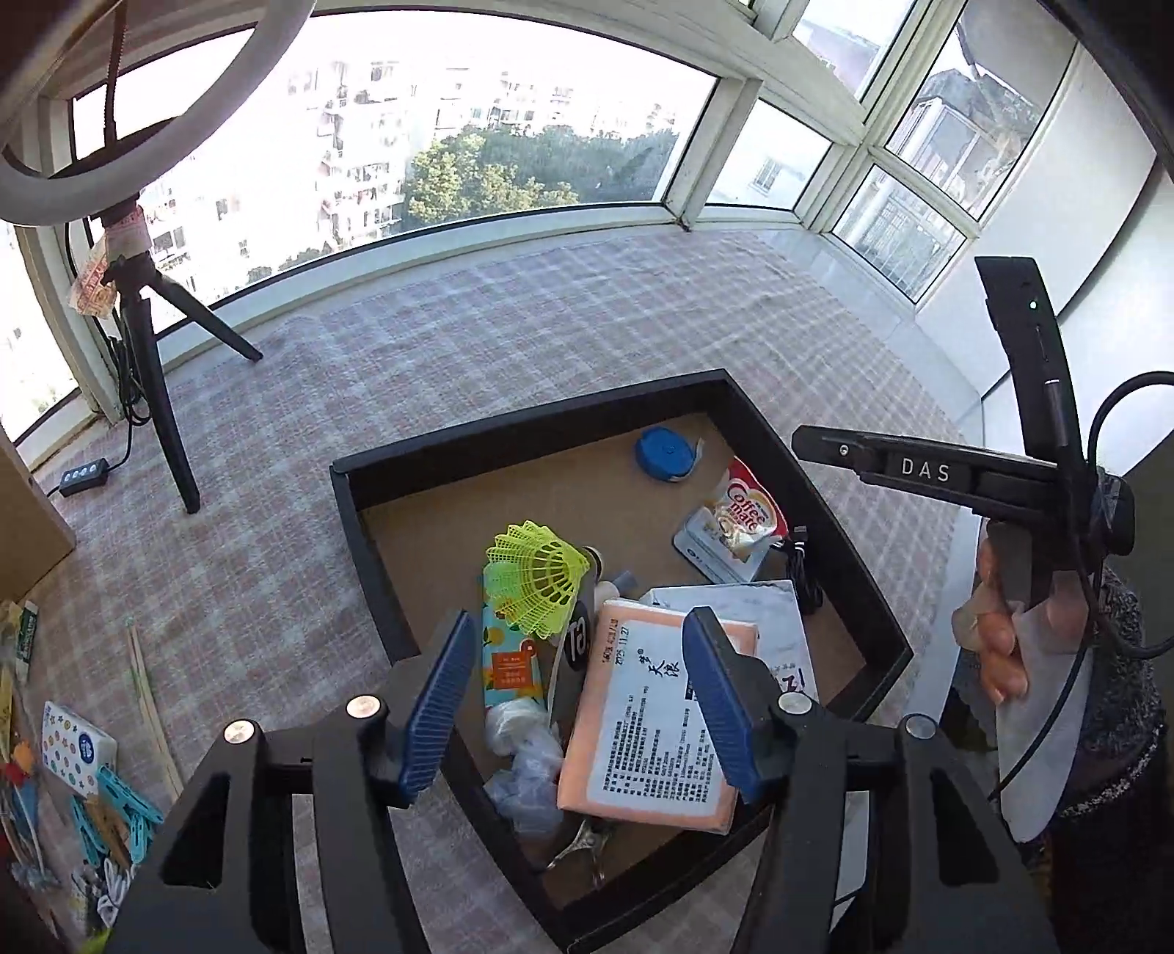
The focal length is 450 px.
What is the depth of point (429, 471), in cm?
29.5
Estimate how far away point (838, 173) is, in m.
0.910
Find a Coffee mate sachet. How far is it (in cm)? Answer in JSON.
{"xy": [753, 511], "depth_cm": 33.5}
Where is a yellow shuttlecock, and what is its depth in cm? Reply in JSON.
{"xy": [536, 580], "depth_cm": 26.7}
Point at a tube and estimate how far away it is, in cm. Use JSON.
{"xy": [511, 665], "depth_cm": 25.2}
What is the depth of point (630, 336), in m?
0.472
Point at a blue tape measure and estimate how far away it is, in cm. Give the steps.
Location: (665, 456)
Opposite edges: (637, 440), (692, 469)
Apparent size = √((692 − 637)² + (469 − 440)²) = 62 px
Physical size ≈ 5.3 cm
Depth = focal length × physical size / apparent size = 450 × 5.3 / 62 = 38.5 cm
